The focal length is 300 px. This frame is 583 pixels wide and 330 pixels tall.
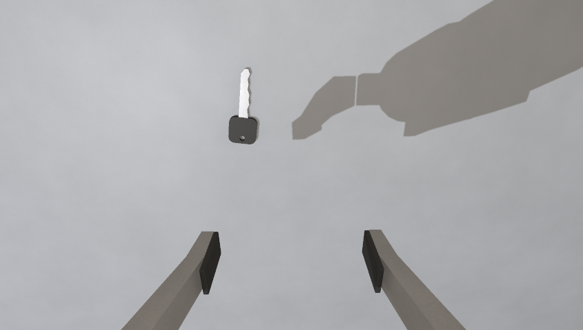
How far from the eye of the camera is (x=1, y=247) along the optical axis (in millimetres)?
261

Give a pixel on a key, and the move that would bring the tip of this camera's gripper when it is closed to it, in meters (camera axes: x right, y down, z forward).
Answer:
(243, 119), offset (-0.034, -0.069, 0.066)

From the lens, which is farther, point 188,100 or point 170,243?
point 170,243

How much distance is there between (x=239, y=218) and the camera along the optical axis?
0.26 meters

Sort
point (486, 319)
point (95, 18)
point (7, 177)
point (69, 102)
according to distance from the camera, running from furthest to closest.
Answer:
1. point (486, 319)
2. point (7, 177)
3. point (69, 102)
4. point (95, 18)

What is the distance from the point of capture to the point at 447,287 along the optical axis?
1.022 ft

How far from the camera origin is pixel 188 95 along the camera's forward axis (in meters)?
0.20

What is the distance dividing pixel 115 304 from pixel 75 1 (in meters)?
0.28

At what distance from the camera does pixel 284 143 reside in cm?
22.3

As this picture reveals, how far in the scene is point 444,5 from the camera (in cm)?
18.3

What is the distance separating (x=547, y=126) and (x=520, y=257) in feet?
0.47

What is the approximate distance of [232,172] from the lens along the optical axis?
0.23m

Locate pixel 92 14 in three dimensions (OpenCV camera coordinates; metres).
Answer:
(-0.119, -0.090, 0.177)

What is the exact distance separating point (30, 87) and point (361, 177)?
0.24 meters

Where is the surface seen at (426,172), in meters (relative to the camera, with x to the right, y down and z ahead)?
(0.110, 0.006, 0.241)

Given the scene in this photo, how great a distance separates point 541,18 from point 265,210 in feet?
0.77

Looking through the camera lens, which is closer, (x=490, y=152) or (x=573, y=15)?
(x=573, y=15)

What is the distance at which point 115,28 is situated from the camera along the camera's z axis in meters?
0.18
